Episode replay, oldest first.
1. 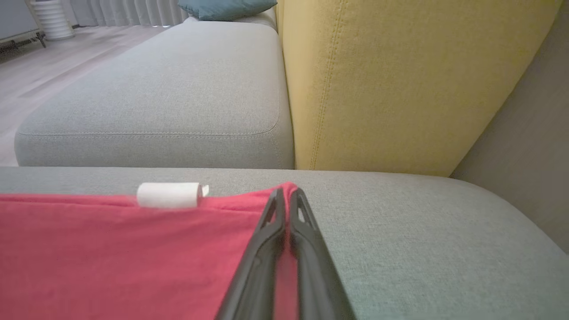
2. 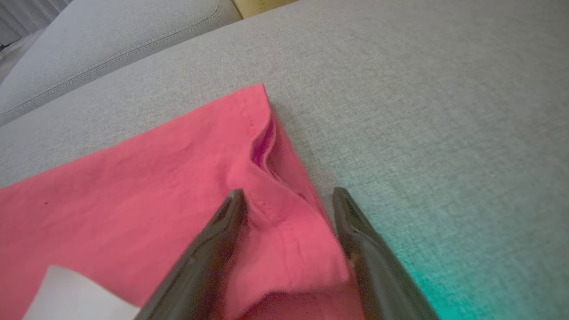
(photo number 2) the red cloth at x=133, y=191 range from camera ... 11.7 cm
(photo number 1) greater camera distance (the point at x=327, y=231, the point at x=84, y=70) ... The point at x=84, y=70
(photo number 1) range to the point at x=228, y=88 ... 49.6 cm
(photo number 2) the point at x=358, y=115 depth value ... 12.2 cm
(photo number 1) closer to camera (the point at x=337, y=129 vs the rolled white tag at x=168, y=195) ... The rolled white tag at x=168, y=195
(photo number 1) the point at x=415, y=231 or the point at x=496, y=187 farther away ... The point at x=496, y=187
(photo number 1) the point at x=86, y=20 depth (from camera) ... 275.2 cm
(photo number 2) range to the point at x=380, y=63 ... 14.2 cm
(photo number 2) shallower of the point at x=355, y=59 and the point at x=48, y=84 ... The point at x=355, y=59
